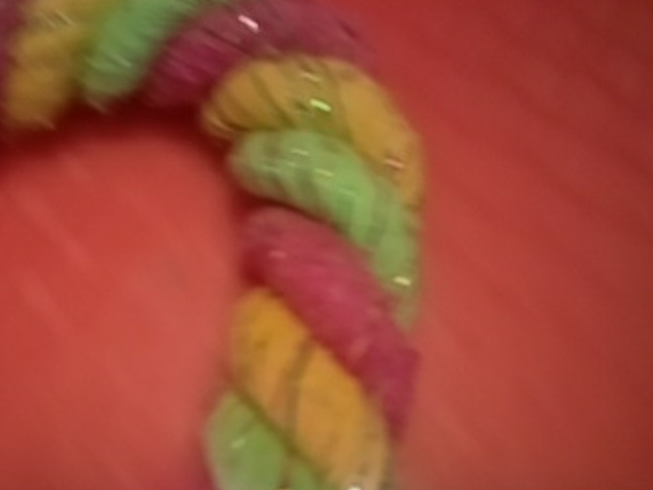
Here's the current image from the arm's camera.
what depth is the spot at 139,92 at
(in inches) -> 3.0 in
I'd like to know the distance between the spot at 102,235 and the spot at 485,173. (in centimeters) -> 4.6 cm
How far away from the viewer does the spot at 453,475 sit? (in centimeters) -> 7.1 cm
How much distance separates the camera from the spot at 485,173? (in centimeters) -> 8.4 cm
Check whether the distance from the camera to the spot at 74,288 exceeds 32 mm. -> yes
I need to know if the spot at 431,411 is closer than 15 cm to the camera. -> yes
